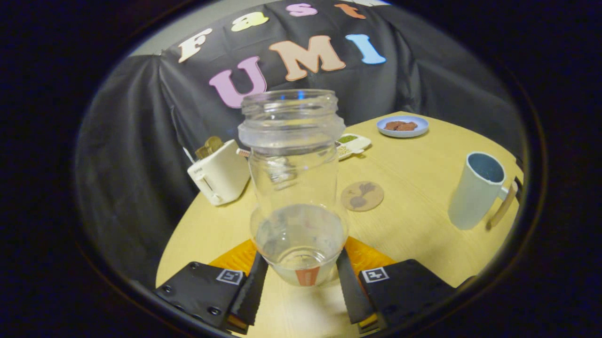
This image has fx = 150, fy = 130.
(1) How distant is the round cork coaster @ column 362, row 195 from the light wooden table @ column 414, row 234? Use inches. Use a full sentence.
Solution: As the crow flies, the light wooden table @ column 414, row 234 to the round cork coaster @ column 362, row 195 is 5.1 in.
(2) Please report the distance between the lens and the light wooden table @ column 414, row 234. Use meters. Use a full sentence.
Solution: The light wooden table @ column 414, row 234 sits 0.170 m from the camera.
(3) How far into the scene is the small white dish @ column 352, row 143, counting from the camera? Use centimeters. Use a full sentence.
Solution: In this image, the depth of the small white dish @ column 352, row 143 is roughly 45.9 cm.
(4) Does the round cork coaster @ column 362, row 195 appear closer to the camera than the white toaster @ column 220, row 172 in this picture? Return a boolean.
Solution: true
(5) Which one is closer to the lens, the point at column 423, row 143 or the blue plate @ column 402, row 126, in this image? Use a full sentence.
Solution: The nearer to the camera, of the point at column 423, row 143 and the blue plate @ column 402, row 126, is the point at column 423, row 143.
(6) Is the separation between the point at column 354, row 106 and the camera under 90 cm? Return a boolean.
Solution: true
